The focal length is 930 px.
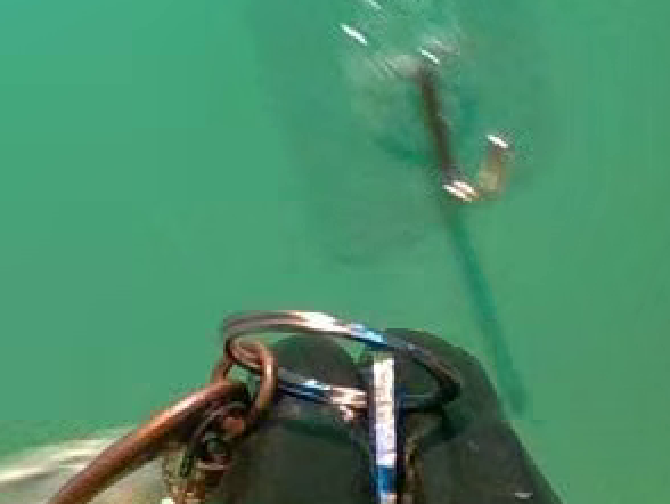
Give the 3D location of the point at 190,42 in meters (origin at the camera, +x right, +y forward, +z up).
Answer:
(-0.024, 0.153, 0.034)

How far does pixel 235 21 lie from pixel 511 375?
0.319ft

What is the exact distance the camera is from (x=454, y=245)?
0.19 metres

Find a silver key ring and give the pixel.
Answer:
(336,327)

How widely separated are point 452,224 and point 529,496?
4.74 inches

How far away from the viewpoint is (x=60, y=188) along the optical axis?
0.480 feet

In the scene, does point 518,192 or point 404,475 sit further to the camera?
point 518,192

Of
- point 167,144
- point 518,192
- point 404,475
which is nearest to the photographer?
point 404,475

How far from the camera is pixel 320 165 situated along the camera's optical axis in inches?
6.68

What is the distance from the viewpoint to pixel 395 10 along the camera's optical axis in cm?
17.1

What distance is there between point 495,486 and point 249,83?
0.343 ft

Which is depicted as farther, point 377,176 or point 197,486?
point 377,176

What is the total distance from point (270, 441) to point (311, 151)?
0.326 feet

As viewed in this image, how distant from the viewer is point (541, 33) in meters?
0.19

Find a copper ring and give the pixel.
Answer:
(119, 482)

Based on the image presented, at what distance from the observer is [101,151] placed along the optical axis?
0.15 m

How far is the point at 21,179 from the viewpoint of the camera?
0.14 meters

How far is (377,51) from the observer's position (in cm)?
17.1

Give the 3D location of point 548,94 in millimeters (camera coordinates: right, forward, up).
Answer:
(43, 193, 32)
